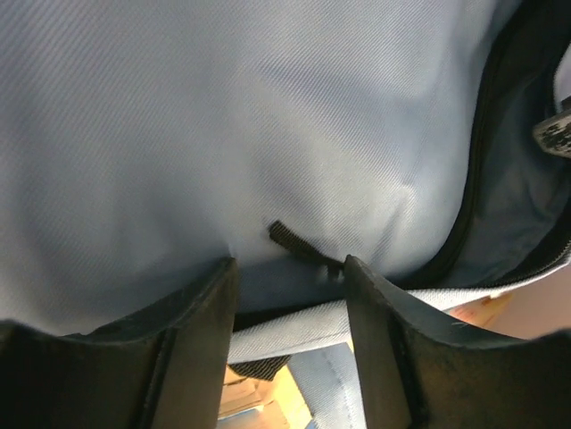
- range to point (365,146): 14.9cm
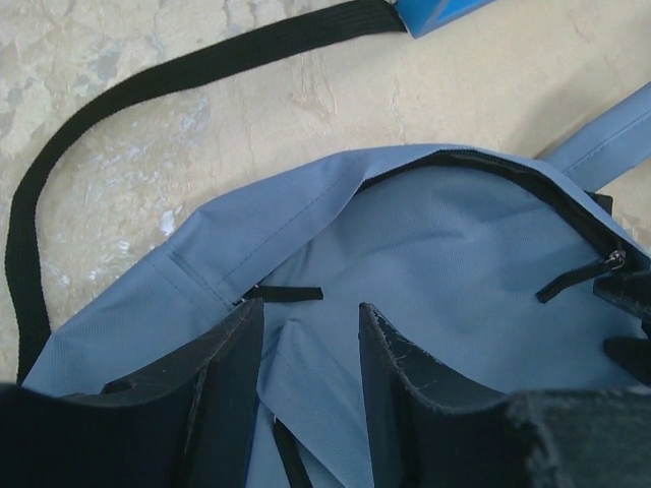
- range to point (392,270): 26.5cm
